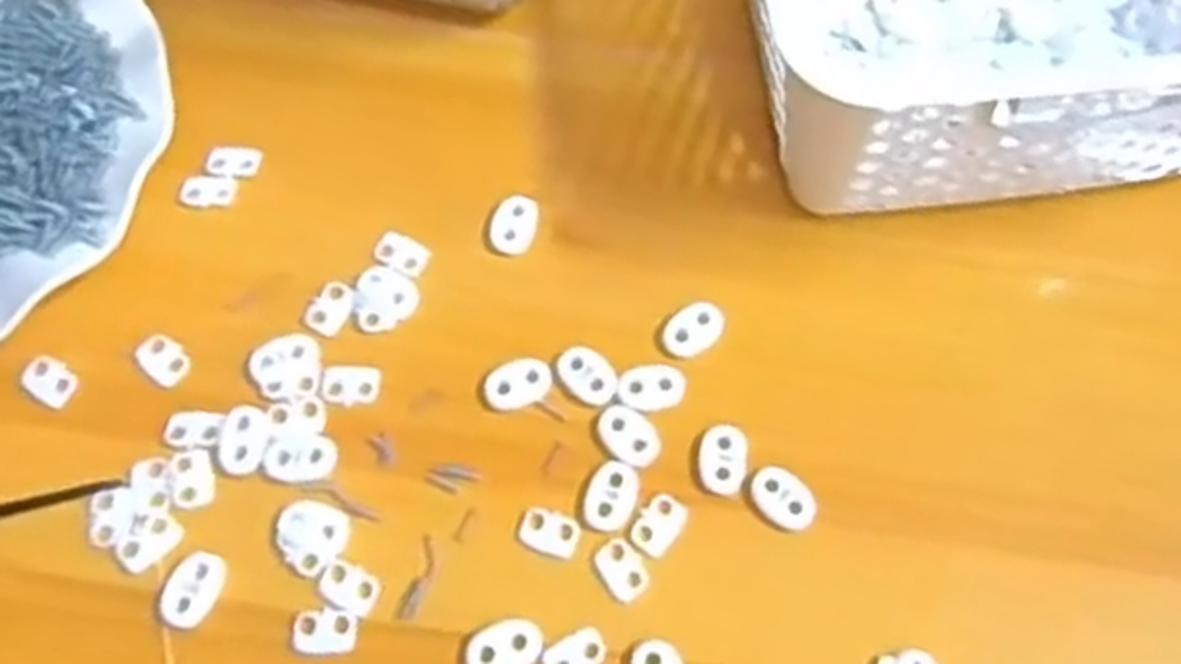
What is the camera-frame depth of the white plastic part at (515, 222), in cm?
45.8
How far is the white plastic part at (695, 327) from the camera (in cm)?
44.0
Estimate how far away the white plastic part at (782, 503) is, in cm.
41.1
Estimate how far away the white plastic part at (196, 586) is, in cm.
38.9
